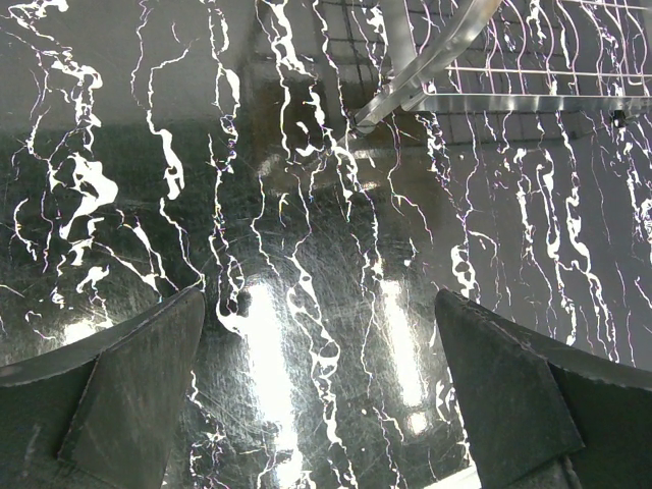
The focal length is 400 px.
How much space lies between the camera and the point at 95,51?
11.07 inches

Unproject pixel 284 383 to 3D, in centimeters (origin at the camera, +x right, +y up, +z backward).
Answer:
(-3.3, -10.5, -30.8)

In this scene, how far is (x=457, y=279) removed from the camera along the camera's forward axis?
14.93 inches

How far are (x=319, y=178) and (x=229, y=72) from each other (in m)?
0.11

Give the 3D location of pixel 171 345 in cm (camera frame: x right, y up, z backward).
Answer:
(-4.5, -2.8, -11.5)

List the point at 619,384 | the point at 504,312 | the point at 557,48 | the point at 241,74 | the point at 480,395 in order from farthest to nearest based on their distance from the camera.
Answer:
the point at 557,48, the point at 504,312, the point at 241,74, the point at 480,395, the point at 619,384

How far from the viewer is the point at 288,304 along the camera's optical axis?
31.5 cm

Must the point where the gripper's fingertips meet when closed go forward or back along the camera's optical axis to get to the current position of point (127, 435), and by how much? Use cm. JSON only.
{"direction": "back", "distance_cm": 5.9}

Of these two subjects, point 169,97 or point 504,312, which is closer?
point 169,97

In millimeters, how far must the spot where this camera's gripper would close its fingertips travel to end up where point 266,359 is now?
174

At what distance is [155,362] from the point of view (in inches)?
4.10

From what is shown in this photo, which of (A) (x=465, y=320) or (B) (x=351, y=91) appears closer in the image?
(A) (x=465, y=320)

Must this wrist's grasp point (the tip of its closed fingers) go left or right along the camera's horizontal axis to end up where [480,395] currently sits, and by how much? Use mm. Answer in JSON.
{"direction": "right", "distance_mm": 44}

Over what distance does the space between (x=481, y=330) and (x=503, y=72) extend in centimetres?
41.7

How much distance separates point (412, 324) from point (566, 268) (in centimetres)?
21.1

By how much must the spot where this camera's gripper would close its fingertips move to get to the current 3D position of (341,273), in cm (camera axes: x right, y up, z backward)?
(1.4, -0.2, -18.6)

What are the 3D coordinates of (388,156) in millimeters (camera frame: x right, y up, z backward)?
(56, 84, -364)

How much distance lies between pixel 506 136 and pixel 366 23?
18.8 centimetres

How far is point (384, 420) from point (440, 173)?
23.2 centimetres

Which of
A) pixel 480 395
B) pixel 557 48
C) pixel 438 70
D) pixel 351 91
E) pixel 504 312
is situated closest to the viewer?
pixel 480 395

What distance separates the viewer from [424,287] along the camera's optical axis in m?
0.36

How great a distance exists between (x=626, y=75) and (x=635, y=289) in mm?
277

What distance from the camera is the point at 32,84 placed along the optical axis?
26.5cm

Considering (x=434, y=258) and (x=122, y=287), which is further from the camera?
(x=434, y=258)

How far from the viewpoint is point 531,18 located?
0.46 metres

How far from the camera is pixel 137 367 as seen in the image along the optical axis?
9.4cm

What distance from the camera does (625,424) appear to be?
0.188ft
